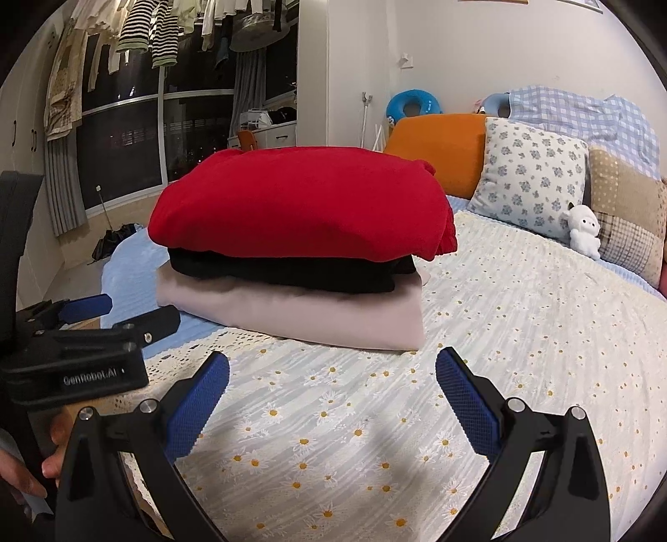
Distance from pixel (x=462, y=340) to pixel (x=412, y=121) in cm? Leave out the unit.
116.2

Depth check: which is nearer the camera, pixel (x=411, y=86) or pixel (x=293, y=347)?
pixel (x=293, y=347)

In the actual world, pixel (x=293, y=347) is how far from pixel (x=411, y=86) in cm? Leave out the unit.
157.9

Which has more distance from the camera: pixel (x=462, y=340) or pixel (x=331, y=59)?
pixel (x=331, y=59)

